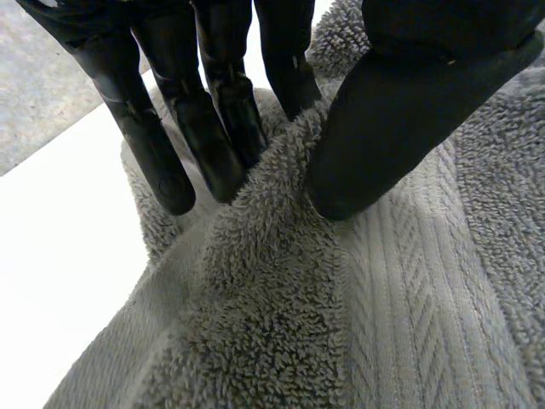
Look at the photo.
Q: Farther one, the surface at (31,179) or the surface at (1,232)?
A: surface at (31,179)
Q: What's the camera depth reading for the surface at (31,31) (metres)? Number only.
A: 0.457
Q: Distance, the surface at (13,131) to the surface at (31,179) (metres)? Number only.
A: 0.139
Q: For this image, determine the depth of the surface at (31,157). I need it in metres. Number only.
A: 0.464
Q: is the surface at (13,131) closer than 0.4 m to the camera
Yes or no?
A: No
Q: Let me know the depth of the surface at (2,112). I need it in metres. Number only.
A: 0.458
